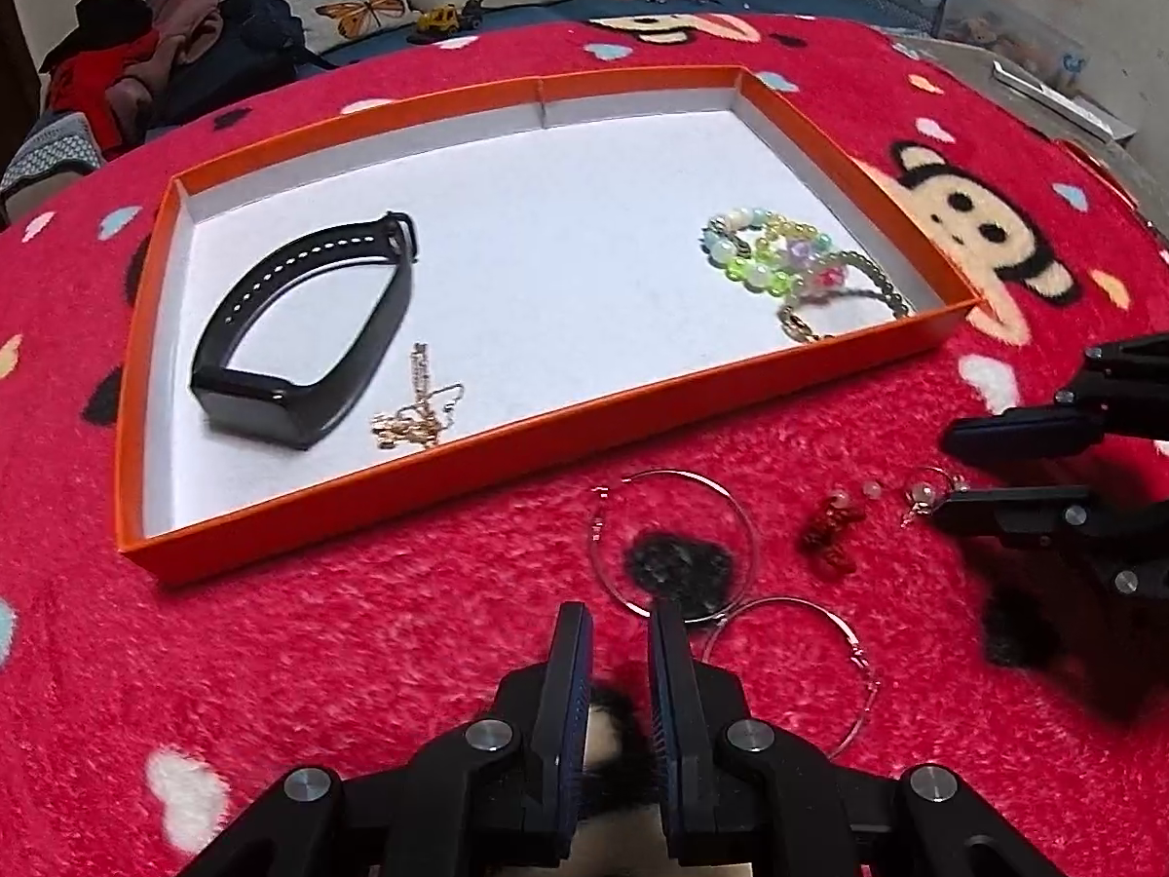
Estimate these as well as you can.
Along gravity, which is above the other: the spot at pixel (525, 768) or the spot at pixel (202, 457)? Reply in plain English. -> The spot at pixel (525, 768) is higher.
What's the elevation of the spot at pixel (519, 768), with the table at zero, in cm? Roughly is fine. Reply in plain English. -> Its height is 7 cm.
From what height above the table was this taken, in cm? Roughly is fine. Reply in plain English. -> The camera is at 15 cm.
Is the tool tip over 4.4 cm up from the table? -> no
